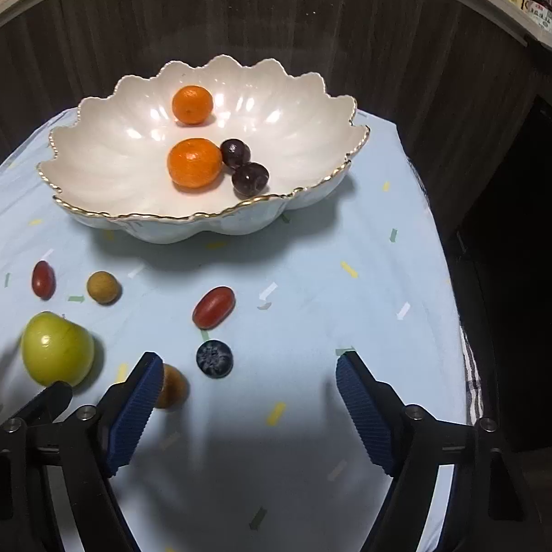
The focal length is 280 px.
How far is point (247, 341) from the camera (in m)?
0.17
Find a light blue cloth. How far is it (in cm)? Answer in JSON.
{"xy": [208, 463], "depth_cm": 13.2}
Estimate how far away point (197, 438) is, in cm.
14.0
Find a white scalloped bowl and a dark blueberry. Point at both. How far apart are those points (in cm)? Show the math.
White scalloped bowl: at (107, 172), depth ≈ 24.0 cm
Dark blueberry: at (213, 357), depth ≈ 15.4 cm
Offset in the image plane ≈ 19.3 cm
Depth offset = 24.0 - 15.4 = 8.6 cm
Total distance = √(offset in the image plane² + depth offset²) = √(19.3² + 8.6²) = 21.1 cm
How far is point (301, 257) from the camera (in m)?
0.20
